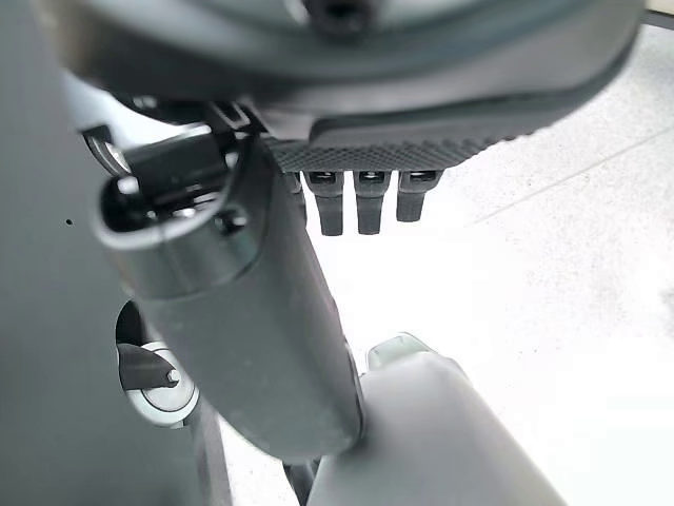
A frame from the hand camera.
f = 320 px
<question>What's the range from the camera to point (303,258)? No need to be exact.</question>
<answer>69mm.</answer>
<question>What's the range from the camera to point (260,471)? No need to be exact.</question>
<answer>504mm.</answer>
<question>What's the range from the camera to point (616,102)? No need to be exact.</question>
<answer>473mm.</answer>
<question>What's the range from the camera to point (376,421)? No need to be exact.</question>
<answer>125mm.</answer>
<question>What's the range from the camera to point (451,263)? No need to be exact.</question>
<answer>493mm.</answer>
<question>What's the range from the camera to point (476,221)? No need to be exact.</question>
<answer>496mm.</answer>
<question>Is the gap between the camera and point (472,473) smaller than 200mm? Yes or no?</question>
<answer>Yes.</answer>
